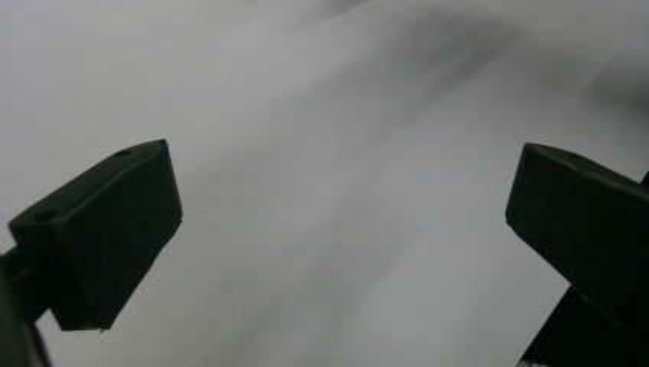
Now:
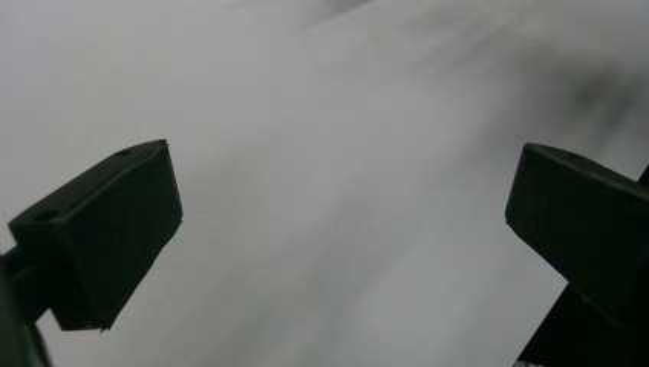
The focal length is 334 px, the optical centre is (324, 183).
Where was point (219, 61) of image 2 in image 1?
[219, 62]
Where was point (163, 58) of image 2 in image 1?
[163, 59]
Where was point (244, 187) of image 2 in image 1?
[243, 188]
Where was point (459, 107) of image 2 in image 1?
[461, 107]
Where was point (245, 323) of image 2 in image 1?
[244, 325]
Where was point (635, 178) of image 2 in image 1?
[638, 178]
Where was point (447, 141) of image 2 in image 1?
[449, 141]
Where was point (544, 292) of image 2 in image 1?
[545, 293]
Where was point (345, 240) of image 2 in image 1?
[345, 241]
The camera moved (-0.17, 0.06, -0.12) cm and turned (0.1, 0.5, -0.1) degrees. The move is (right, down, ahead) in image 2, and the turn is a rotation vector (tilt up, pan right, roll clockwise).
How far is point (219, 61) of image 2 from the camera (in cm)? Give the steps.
Match in image 1: (219, 62)
Lens distortion: small
With the camera's turn undone = (219, 62) rotated by (-0.1, -0.5, 0.1) degrees = (216, 62)
Parallax in x = 216 - 219 = -3 px, too small to triangulate
Depth by eye ≈ 24.9 cm
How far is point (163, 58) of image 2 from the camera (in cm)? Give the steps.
Match in image 1: (163, 59)
Lens distortion: small
With the camera's turn undone = (163, 59) rotated by (-0.1, -0.5, 0.1) degrees = (160, 59)
Parallax in x = 160 - 163 = -3 px, too small to triangulate
Depth by eye ≈ 24.5 cm
